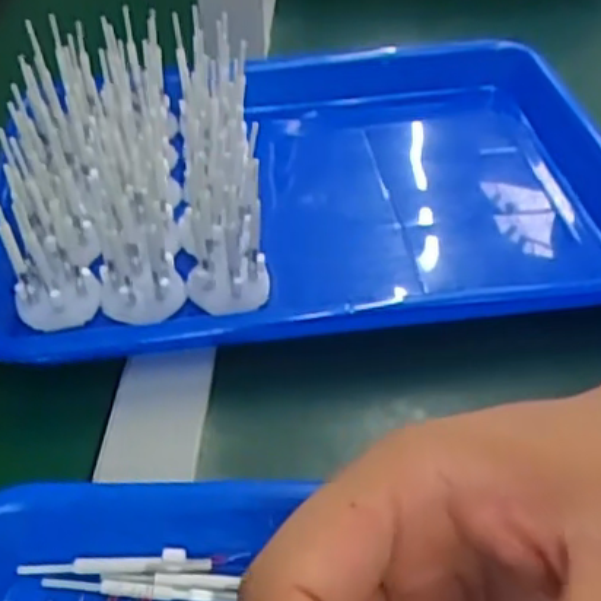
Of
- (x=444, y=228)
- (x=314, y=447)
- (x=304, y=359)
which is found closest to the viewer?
(x=314, y=447)

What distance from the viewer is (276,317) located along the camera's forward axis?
0.40 metres

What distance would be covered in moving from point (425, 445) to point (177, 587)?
13.8 cm

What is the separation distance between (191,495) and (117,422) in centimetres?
7.7

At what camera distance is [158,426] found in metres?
0.35

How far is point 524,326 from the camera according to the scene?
1.284ft

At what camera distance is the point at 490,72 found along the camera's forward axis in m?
0.55

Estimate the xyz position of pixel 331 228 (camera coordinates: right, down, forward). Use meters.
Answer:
(0.017, -0.039, 0.452)

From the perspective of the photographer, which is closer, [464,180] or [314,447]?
[314,447]

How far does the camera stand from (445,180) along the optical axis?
1.567 feet

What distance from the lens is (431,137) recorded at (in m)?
0.53

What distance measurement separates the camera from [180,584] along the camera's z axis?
0.942ft

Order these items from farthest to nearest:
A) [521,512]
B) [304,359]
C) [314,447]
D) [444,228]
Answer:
[444,228], [304,359], [314,447], [521,512]

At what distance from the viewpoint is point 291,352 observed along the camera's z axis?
1.255 feet

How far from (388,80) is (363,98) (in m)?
0.02

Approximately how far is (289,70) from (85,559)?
0.35 m

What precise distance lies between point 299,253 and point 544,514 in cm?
27.5

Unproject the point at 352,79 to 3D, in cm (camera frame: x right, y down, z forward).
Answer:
(3.4, -14.4, 54.2)

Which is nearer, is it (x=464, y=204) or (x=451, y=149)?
(x=464, y=204)

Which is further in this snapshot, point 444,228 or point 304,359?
point 444,228

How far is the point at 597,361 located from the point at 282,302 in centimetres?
15.0

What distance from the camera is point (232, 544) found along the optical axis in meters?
0.29

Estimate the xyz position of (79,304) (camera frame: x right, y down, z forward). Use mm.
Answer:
(-102, 2, 387)
